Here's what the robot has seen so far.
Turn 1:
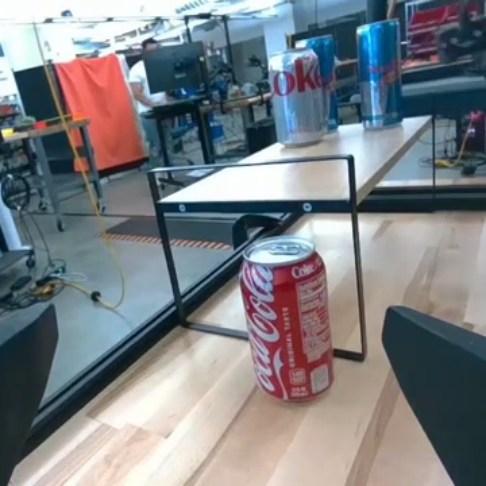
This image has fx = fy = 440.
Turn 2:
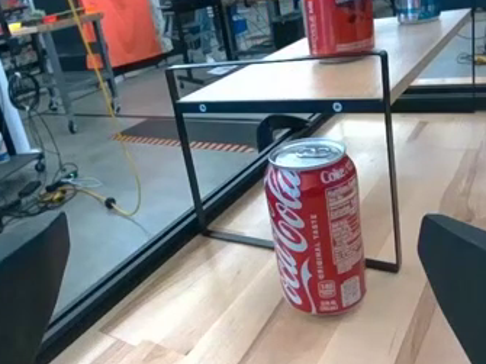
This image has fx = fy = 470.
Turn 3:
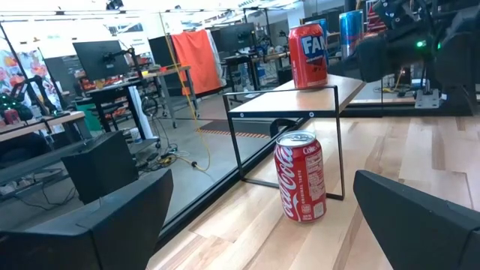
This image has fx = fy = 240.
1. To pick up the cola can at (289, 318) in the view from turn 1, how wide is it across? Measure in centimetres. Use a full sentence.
The cola can at (289, 318) in the view from turn 1 has a width of 6.0cm.
